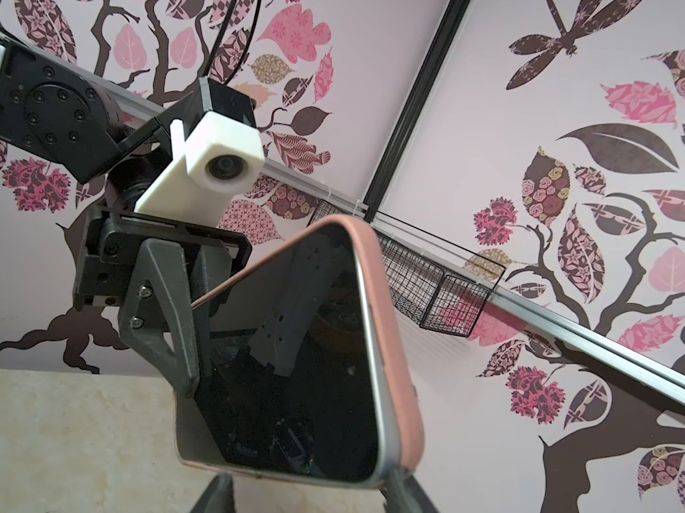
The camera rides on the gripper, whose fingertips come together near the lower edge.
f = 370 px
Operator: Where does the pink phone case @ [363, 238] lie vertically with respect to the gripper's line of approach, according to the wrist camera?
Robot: up: 51 millimeters
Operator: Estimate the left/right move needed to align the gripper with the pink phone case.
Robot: right: 14 millimeters
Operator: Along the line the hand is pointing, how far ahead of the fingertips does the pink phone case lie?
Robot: 38 millimeters
